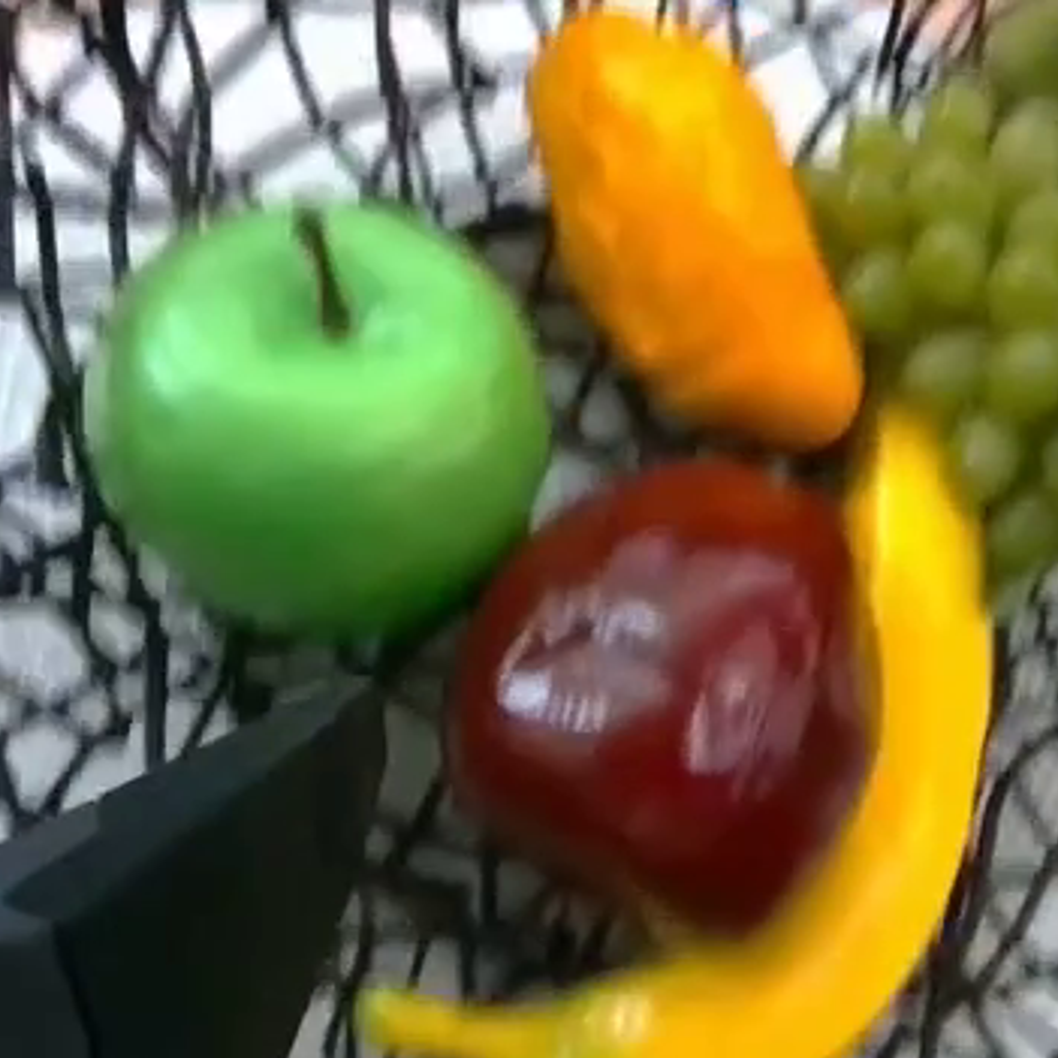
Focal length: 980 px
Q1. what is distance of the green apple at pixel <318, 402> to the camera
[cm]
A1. 14.7 centimetres

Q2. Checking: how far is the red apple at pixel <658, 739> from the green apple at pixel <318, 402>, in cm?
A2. 7.4 centimetres

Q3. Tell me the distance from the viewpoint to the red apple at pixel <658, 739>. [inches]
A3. 6.1 inches

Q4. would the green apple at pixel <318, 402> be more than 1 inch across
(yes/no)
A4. Yes

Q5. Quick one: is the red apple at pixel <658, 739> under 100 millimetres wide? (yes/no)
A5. Yes

